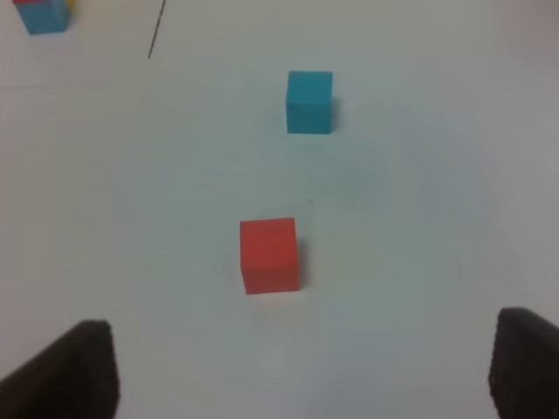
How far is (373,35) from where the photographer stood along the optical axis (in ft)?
1.874

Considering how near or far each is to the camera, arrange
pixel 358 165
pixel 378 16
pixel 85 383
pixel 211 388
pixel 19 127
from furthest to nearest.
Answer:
pixel 378 16 > pixel 19 127 > pixel 358 165 > pixel 211 388 > pixel 85 383

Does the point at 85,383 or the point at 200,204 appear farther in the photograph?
the point at 200,204

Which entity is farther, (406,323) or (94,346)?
(406,323)

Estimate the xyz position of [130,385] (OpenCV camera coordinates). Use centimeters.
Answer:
(-9.9, 11.6, 35.6)

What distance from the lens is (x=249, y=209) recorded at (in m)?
0.440

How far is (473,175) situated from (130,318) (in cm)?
29.9

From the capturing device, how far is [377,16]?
592 millimetres

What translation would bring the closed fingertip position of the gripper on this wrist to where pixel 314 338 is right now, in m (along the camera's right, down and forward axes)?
(0.021, 0.057, 0.247)

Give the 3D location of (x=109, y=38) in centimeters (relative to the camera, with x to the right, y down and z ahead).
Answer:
(-19.0, -19.6, 60.0)

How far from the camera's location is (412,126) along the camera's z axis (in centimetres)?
48.4

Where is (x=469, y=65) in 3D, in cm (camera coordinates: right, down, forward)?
(19.1, -14.8, 53.0)

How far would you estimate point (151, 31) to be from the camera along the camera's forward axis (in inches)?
23.73

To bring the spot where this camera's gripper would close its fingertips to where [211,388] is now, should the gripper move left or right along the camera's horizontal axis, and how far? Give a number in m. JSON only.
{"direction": "left", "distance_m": 0.048}

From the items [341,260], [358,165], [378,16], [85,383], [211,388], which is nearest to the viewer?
[85,383]

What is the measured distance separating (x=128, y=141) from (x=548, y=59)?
418mm

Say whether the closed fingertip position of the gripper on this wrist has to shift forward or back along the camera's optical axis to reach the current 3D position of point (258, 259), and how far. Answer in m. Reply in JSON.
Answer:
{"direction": "forward", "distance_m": 0.244}

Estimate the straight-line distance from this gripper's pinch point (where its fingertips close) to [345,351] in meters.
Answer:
0.252

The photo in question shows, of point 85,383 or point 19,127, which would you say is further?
point 19,127

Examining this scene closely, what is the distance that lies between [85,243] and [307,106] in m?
0.219

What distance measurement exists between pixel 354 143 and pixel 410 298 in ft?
0.524

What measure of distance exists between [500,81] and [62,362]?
20.11 inches

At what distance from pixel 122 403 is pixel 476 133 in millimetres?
364

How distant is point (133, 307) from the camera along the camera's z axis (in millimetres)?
391

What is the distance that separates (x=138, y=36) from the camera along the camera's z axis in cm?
60.0

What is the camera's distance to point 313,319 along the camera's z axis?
376 millimetres

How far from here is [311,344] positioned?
1.196 ft
